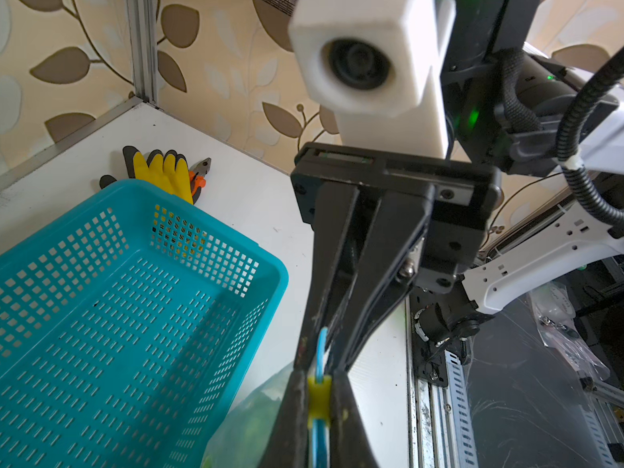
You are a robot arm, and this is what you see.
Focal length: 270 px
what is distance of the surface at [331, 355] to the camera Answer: Approx. 11.0 cm.
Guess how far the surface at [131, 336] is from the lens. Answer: Approx. 36.0 cm.
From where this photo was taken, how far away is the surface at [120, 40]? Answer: Approx. 54.7 cm.
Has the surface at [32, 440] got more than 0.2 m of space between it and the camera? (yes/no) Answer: Yes.
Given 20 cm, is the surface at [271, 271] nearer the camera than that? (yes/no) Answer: No.
